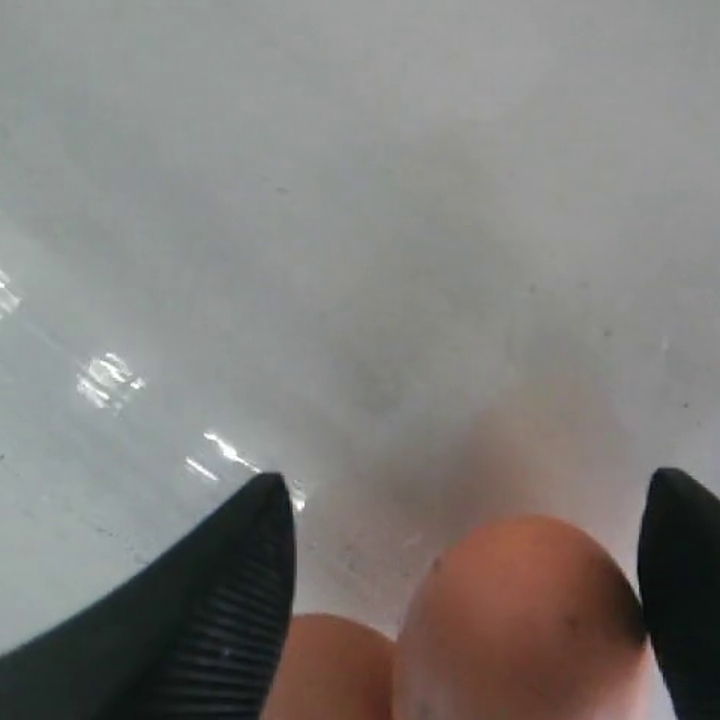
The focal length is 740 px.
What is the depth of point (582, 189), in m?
0.111
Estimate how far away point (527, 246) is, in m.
0.117
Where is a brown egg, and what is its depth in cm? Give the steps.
Position in the image: (524, 623)
Edges: (405, 618), (641, 618)
Span in pixels = 641 - 405 = 236 px
True span ≈ 3.5 cm
Depth = focal length · true span / span in pixels = 740 · 3.5 / 236 = 11.0 cm
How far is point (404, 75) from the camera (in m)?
0.110
